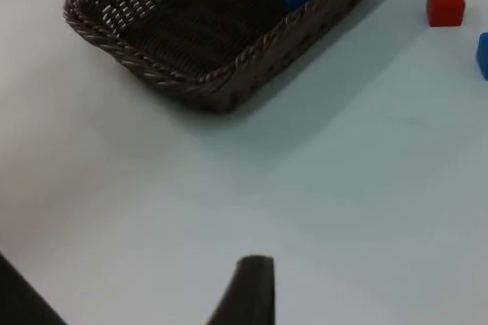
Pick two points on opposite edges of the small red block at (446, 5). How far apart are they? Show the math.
Real span ≈ 3.2 cm
Endpoints: (428, 5), (464, 5)
Apparent span = 464 - 428 = 36 px
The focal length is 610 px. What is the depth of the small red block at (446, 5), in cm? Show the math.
Depth = focal length × real span / apparent span = 610 × 3.2 / 36 = 54.2 cm
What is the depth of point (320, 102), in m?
0.53
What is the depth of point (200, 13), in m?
0.60
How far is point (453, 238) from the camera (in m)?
0.43
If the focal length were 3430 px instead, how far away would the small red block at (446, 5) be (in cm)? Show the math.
Depth = focal length × real span / apparent span = 3430 × 3.2 / 36 = 304.9 cm
